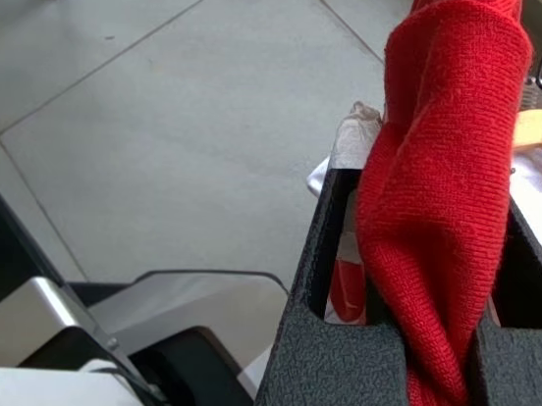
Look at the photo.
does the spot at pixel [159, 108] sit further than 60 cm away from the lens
Yes

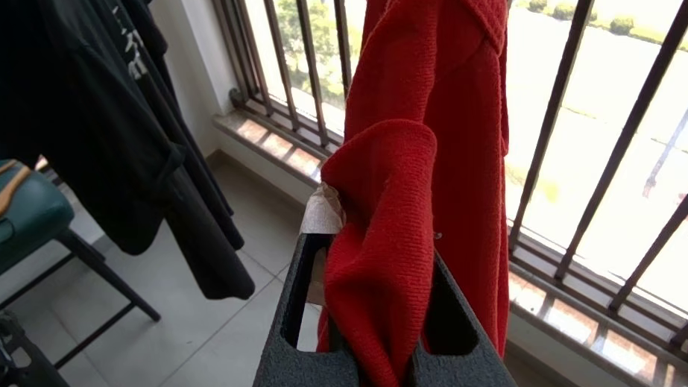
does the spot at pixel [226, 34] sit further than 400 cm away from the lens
No

